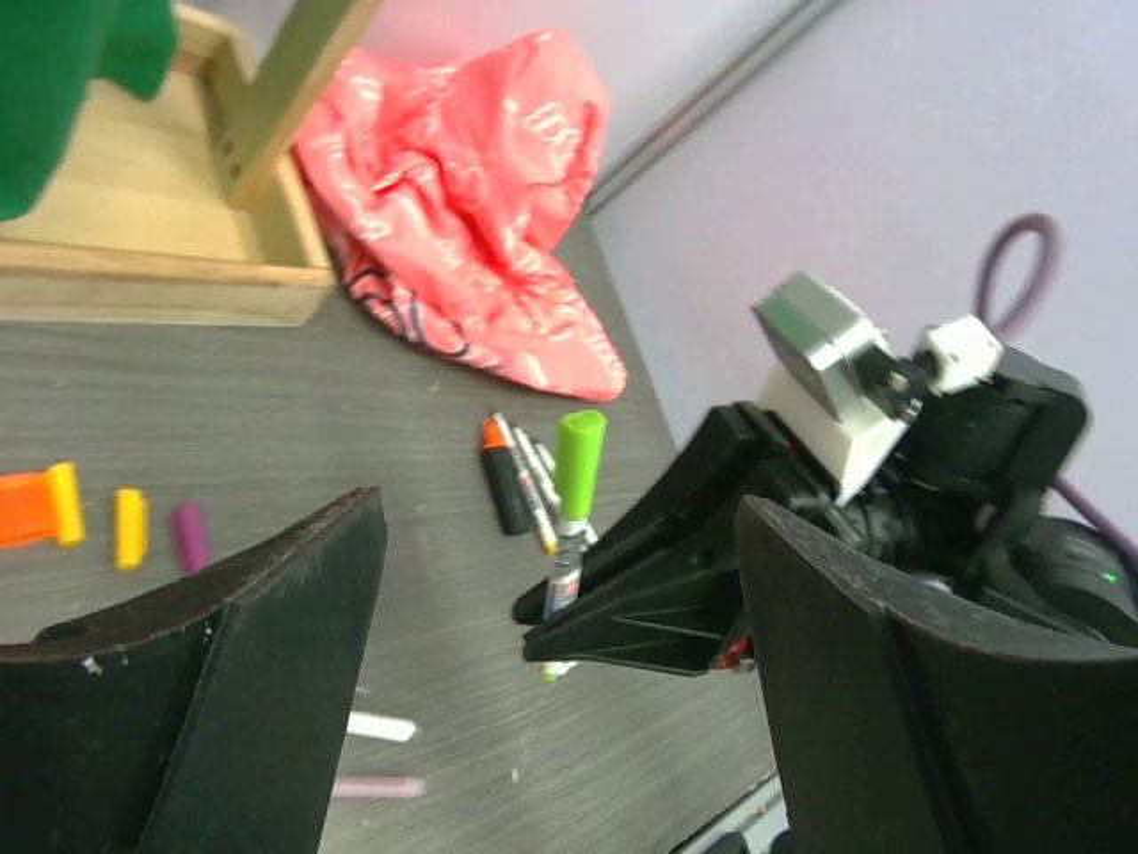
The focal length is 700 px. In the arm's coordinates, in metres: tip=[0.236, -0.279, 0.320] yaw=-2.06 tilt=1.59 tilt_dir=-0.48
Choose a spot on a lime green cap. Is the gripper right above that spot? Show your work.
Lime green cap: pixel (582, 427)
Where the gripper would land: (103, 774)
Error right in the image ≈ 0.033 m
Error up in the image ≈ 0.058 m
Image right, in the arm's axes = (cos(yaw), sin(yaw)) = (cos(-2.06), sin(-2.06)) = (-0.470, -0.883)
Image up, in the arm's axes = (-sin(yaw), cos(yaw)) = (0.883, -0.470)
Move = error right × image right + error up × image up = 0.033 × (-0.470, -0.883) + 0.058 × (0.883, -0.470) = (0.036, -0.056) m
Target = tip + move = (0.236, -0.279) + (0.036, -0.056) = (0.272, -0.335) m
Distance to move = √(0.036² + (-0.056)²) = 0.067 m
Lined up (within 0.02 m)? 0.067 ≥ 0.02, so no
